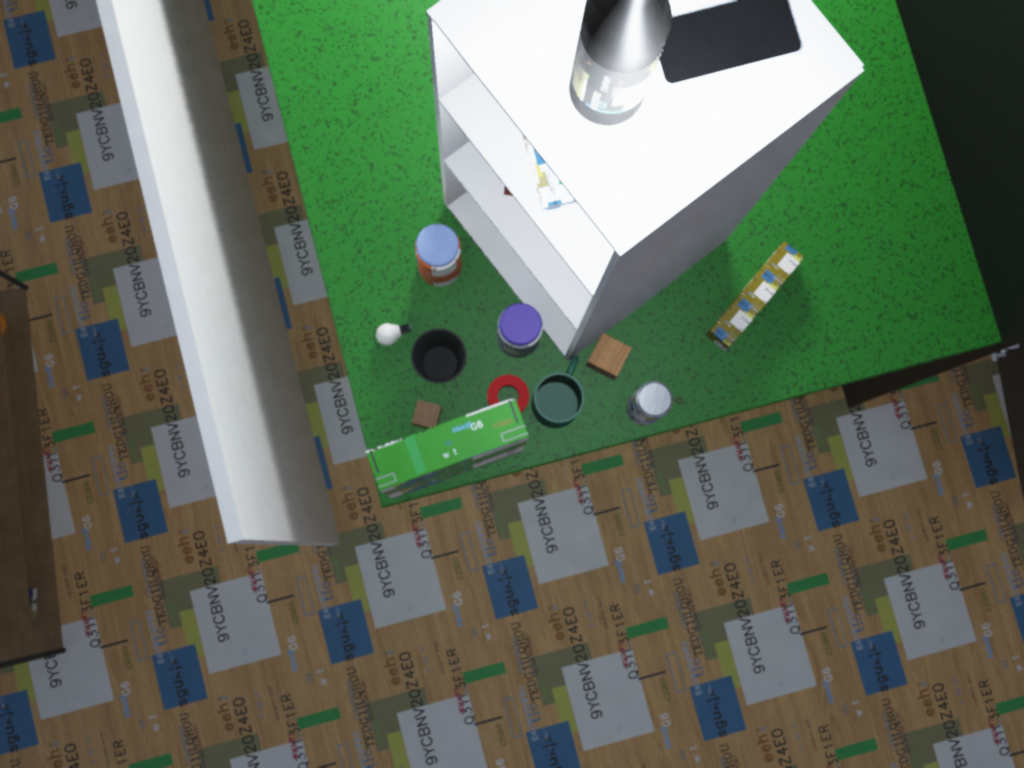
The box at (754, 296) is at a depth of 2.0 m.
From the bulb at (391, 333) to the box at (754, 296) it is 0.5 m.
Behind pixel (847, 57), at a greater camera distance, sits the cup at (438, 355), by 0.7 m.
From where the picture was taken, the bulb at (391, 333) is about 2.0 m away.
